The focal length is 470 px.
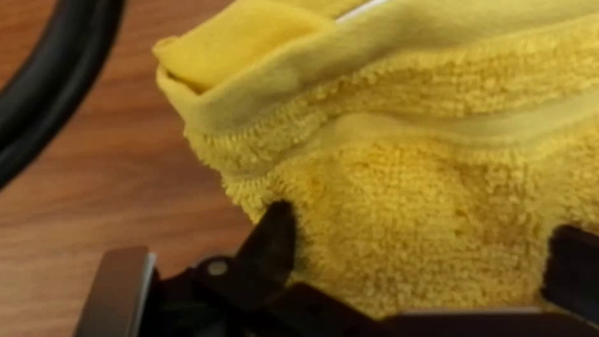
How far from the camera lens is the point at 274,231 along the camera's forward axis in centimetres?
13.1

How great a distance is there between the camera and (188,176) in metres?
0.178

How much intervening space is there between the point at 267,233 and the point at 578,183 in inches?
3.64

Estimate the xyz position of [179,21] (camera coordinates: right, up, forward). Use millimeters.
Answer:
(-43, 53, 171)

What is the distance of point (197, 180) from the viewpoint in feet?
0.579

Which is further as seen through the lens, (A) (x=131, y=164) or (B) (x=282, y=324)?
(A) (x=131, y=164)

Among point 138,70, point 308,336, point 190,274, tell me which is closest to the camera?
point 308,336

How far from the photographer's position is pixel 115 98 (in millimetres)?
184

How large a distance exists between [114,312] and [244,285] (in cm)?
2.6

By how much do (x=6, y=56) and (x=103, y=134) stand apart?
5.4 cm

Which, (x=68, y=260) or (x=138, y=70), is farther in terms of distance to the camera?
(x=68, y=260)

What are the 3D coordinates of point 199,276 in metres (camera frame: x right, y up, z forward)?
(-0.024, -0.026, 0.115)

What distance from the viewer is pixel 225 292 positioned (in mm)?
108

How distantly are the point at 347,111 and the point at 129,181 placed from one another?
9.2cm

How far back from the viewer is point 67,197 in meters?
0.196

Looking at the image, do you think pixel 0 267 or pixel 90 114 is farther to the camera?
pixel 0 267

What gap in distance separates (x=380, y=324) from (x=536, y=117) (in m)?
0.084

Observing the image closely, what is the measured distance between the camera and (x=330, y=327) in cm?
8.4

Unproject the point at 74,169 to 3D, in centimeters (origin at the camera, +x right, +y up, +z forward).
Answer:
(-8.9, 0.0, 19.3)

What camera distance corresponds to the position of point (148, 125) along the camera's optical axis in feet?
0.593

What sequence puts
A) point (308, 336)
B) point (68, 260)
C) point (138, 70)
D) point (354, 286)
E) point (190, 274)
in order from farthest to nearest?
1. point (68, 260)
2. point (138, 70)
3. point (354, 286)
4. point (190, 274)
5. point (308, 336)

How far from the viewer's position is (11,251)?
8.25 inches

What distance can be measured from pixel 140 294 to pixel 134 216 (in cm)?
9.0
